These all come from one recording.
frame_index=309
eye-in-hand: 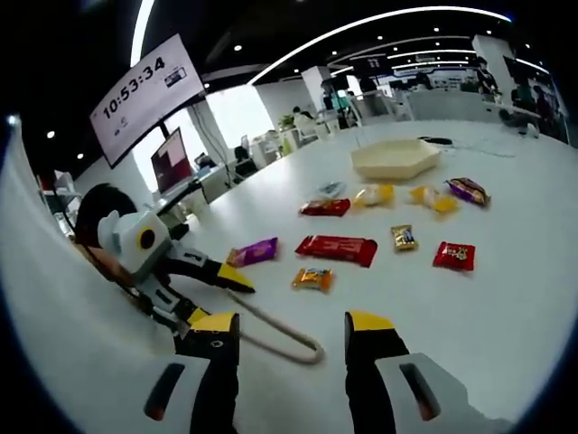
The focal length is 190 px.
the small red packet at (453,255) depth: 13.2 cm
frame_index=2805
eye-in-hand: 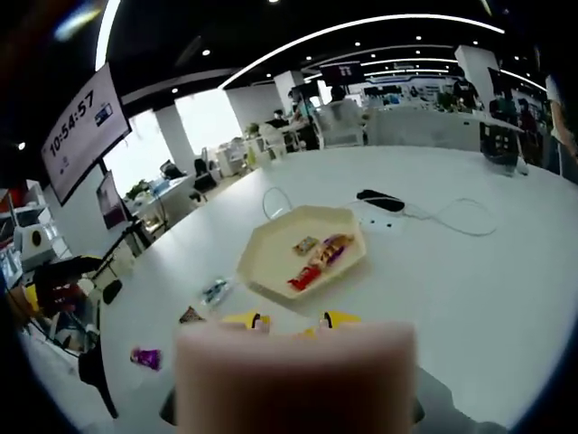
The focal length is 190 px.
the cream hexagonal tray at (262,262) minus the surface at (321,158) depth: -46.1 cm
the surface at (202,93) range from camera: 400.4 cm
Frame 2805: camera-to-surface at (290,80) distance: 476.7 cm
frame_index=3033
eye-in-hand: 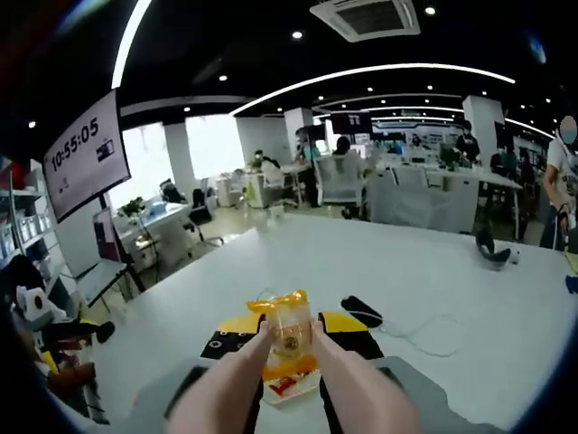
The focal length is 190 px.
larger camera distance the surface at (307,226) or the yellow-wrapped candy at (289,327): The surface at (307,226)
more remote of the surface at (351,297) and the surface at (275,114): The surface at (275,114)
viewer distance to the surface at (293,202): 386.4 cm
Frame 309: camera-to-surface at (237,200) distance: 56.5 cm
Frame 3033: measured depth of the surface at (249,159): 564.3 cm
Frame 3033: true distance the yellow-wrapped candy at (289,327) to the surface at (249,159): 607.2 cm
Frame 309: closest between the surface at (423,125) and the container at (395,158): The container at (395,158)
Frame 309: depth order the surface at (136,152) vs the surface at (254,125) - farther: The surface at (254,125)
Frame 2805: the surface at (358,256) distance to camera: 25.8 cm
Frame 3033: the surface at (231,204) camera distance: 460.0 cm
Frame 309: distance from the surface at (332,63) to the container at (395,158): 659.5 cm
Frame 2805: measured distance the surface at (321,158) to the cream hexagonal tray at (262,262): 60.7 cm
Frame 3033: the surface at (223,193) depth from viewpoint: 449.9 cm
